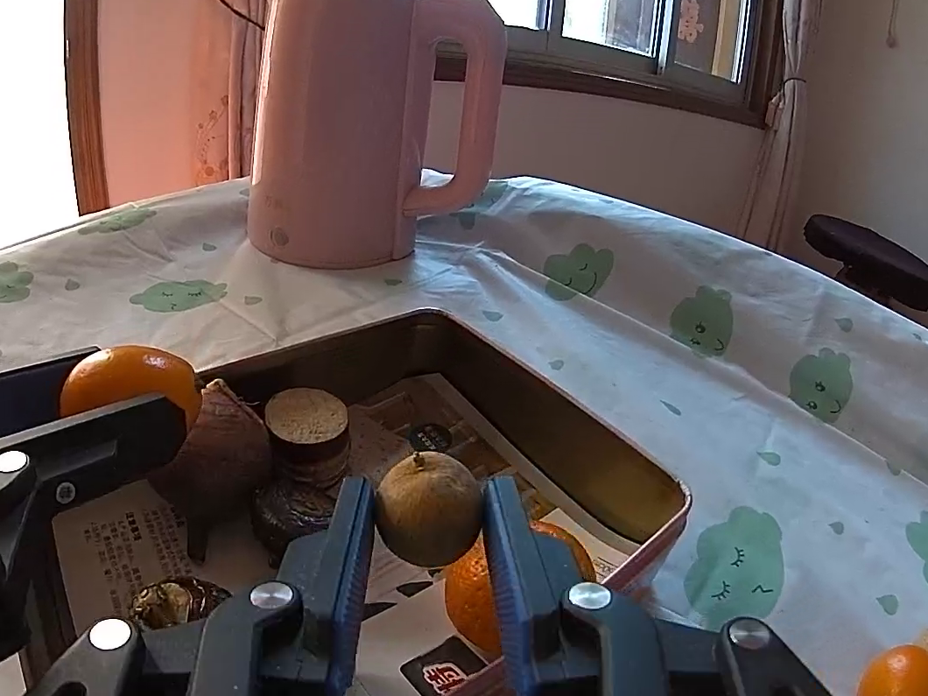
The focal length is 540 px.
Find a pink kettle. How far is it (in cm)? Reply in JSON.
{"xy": [340, 194], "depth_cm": 36.4}
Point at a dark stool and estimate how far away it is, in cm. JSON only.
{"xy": [881, 270], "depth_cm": 130.6}
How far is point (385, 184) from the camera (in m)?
0.370
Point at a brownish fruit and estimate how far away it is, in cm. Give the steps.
Location: (428, 495)
Edge pixels: (428, 452), (428, 567)
Span in pixels = 567 - 452 = 115 px
Physical span ≈ 2.6 cm
Distance = focal length · physical span / span in pixels = 540 · 2.6 / 115 = 12.2 cm
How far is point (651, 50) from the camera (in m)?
1.467
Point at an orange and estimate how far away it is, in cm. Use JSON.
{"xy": [467, 578], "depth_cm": 14.6}
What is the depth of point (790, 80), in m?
1.569
